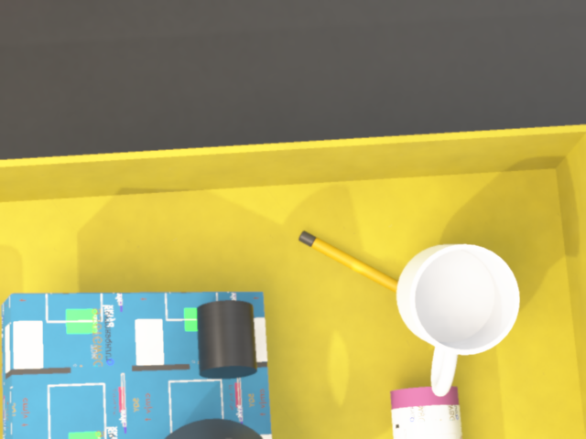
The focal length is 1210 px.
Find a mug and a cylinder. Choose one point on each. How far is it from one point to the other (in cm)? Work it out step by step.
Mug: pixel (457, 304), depth ≈ 98.3 cm
Cylinder: pixel (226, 339), depth ≈ 90.7 cm
Difference in the image plane ≈ 18.5 cm
Depth difference = 98.3 - 90.7 = 7.6 cm
Distance = sqrt(difference in the image plane^2 + depth difference^2) = sqrt(18.5^2 + 7.6^2) = 20.0 cm
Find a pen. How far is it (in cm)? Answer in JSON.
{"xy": [349, 261], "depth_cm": 102.3}
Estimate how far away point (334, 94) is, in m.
1.067
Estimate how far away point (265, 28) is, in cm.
108.0
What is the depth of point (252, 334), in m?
0.922
